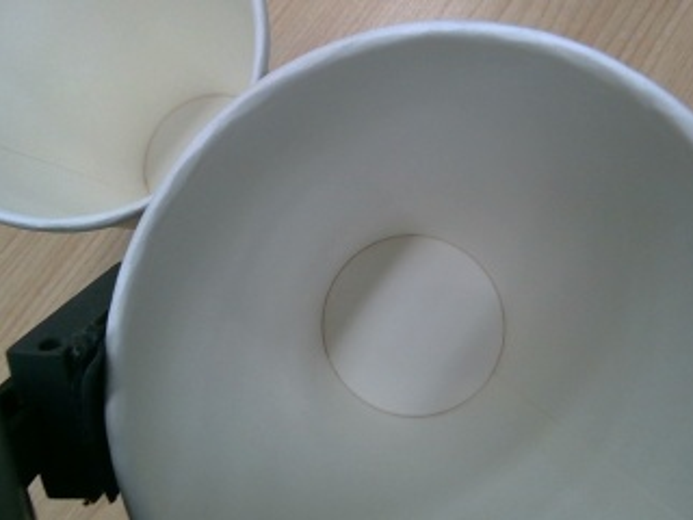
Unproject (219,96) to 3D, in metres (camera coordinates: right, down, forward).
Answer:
(-0.047, -0.061, 0.176)

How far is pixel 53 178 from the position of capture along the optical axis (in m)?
0.121

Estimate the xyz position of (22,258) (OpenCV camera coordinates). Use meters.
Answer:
(-0.122, 0.000, 0.178)

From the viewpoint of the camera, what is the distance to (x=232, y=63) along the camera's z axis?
15.5cm

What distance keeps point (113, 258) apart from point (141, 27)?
84 mm

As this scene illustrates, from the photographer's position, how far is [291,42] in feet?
0.590

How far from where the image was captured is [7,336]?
0.176 meters

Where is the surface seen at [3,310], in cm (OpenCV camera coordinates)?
(-12.9, 1.9, 17.7)

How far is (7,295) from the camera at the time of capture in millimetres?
177

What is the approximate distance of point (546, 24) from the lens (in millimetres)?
174

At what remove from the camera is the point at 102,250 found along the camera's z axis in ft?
0.579

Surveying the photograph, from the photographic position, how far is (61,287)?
0.578ft

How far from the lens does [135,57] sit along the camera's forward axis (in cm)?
14.3
